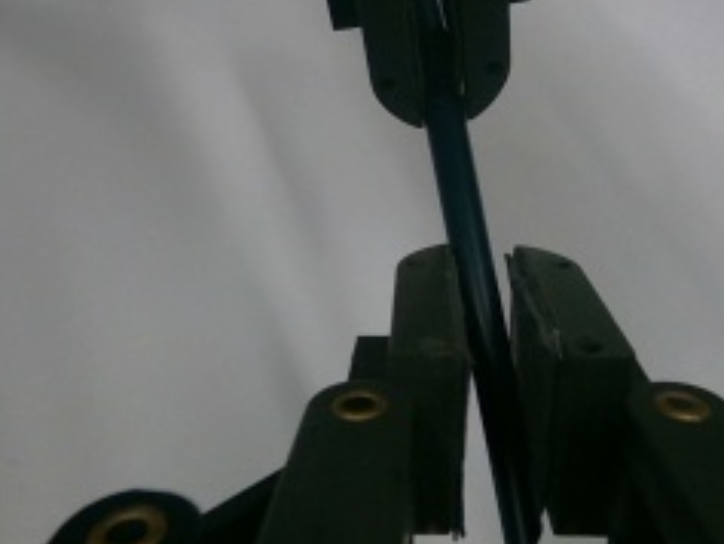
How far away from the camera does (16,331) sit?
17.6 centimetres

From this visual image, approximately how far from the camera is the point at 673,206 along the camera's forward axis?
195mm

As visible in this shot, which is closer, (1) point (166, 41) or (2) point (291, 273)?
(2) point (291, 273)

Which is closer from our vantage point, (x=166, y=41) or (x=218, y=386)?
(x=218, y=386)

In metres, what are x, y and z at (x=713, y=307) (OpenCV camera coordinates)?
(0.098, 0.010, 0.177)

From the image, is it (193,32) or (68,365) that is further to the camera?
(193,32)

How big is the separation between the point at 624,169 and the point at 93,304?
160 mm

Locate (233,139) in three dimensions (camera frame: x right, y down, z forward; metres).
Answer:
(-0.039, -0.041, 0.210)

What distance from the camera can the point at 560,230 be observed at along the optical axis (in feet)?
0.628

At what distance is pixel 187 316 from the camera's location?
17.8 cm

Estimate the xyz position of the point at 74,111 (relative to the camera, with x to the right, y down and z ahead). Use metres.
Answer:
(-0.089, -0.050, 0.216)

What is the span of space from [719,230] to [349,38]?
5.49 inches

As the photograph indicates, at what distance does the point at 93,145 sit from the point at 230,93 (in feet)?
0.147

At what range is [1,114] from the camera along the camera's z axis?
216 millimetres

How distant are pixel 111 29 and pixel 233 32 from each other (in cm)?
4.2

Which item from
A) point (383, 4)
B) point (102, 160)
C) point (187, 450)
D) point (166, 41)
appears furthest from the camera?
point (166, 41)

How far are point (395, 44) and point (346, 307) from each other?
0.084 metres

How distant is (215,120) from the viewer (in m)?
0.214

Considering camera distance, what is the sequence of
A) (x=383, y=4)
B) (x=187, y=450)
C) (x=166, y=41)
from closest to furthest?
(x=383, y=4) → (x=187, y=450) → (x=166, y=41)

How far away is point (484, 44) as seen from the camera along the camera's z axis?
110 millimetres

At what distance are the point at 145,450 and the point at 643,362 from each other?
4.93 inches

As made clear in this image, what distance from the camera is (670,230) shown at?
0.191 meters

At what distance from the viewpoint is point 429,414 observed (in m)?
0.073
